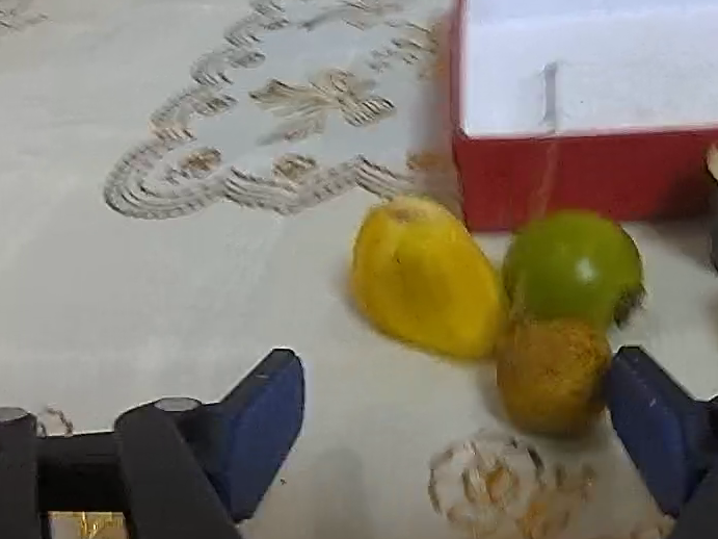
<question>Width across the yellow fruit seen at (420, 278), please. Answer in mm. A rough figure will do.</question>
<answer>41</answer>
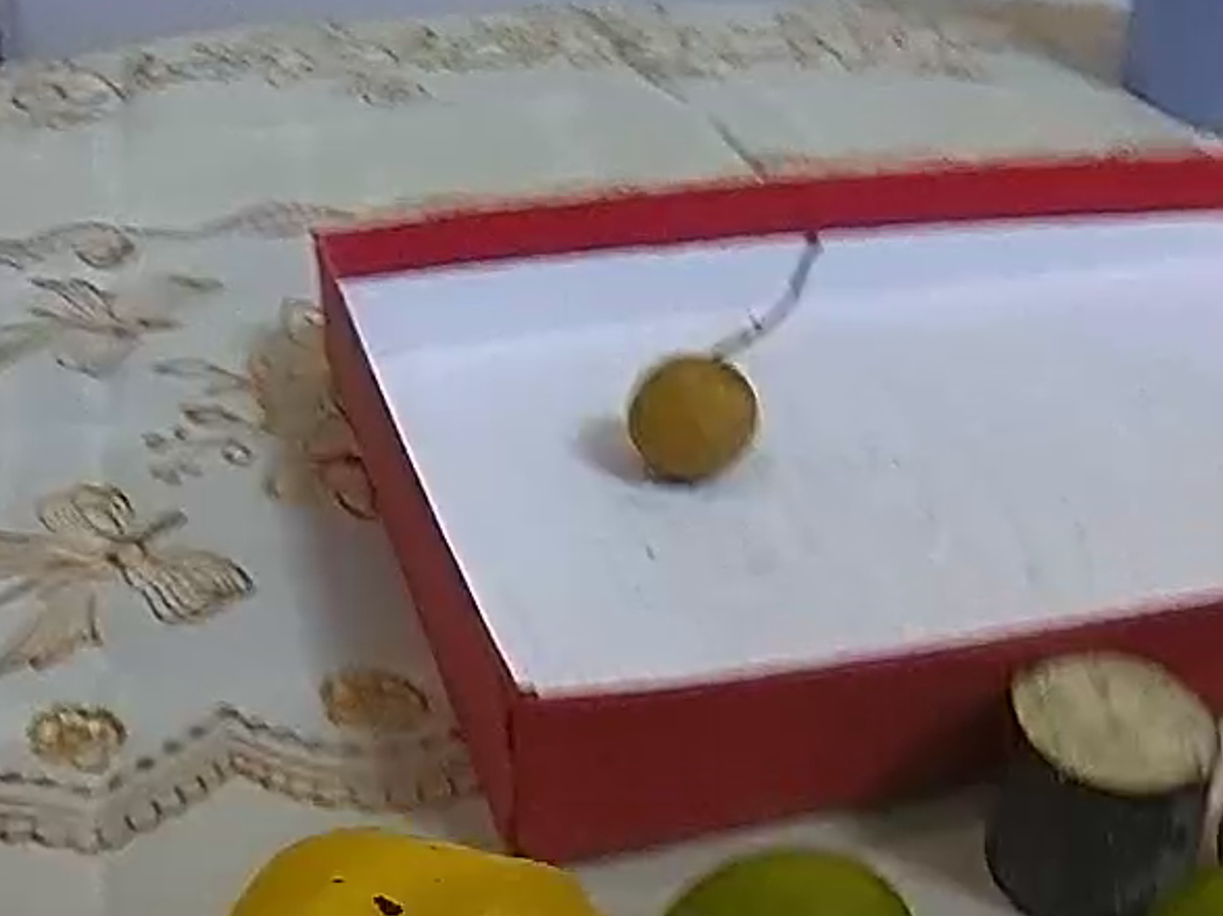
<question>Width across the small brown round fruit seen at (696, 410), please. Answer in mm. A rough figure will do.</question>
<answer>27</answer>
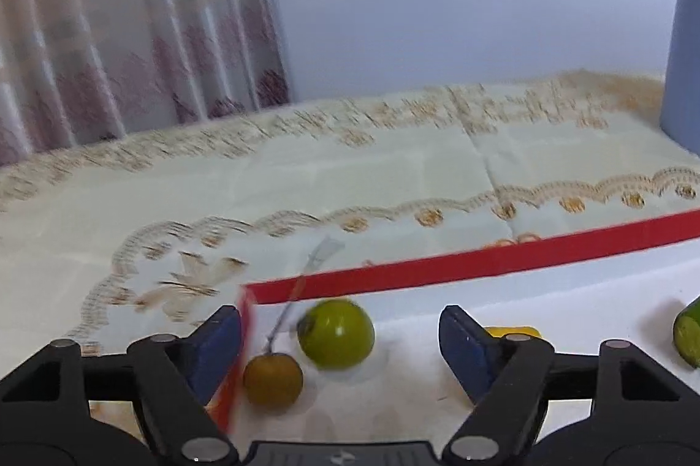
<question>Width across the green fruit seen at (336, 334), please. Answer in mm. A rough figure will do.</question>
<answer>34</answer>
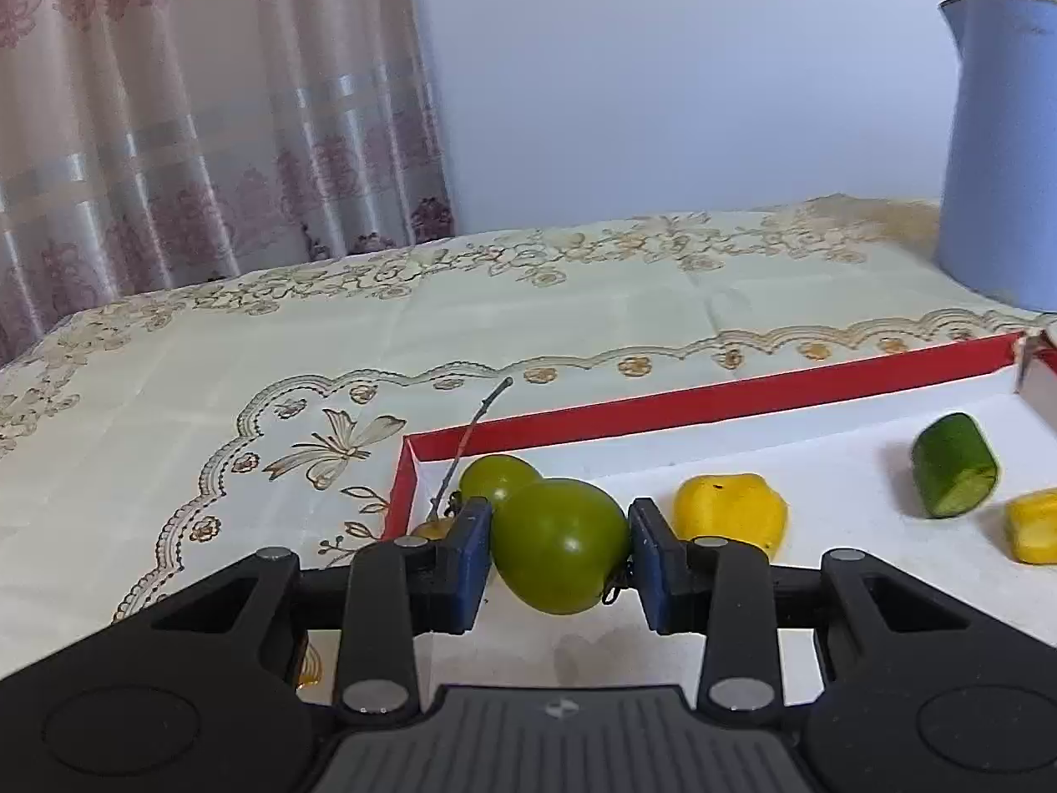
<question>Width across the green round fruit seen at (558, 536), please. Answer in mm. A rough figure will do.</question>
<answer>28</answer>
